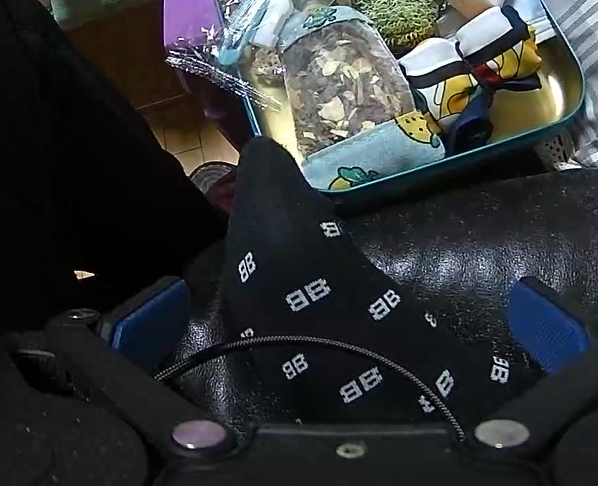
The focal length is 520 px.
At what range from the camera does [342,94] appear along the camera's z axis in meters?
0.26

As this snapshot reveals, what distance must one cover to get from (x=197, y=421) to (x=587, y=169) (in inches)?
10.30

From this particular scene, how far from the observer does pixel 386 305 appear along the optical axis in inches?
7.94

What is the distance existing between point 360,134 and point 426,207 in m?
0.05

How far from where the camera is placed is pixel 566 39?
0.887ft

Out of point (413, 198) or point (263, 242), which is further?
point (413, 198)

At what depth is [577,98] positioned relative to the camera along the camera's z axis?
275 millimetres

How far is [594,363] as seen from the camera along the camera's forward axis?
76 millimetres

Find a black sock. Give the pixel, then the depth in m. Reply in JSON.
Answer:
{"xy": [348, 300], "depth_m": 0.199}

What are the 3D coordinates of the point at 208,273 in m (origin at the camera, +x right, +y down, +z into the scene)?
(-0.045, 0.016, 0.254)

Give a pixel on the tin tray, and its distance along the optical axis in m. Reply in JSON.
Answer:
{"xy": [572, 58], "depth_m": 0.271}

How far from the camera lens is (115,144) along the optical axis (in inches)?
9.04

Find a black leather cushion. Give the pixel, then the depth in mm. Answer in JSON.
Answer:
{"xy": [521, 238], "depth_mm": 235}

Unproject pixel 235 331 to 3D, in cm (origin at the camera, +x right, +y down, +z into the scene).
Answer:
(-2.9, 4.0, 22.9)

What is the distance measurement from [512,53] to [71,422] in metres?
0.26

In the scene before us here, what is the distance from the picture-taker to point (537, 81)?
0.25m

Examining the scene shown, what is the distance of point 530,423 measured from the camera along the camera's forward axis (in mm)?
64

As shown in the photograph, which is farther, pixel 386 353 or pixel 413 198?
pixel 413 198

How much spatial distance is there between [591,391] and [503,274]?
171 millimetres

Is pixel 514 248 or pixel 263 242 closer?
pixel 263 242
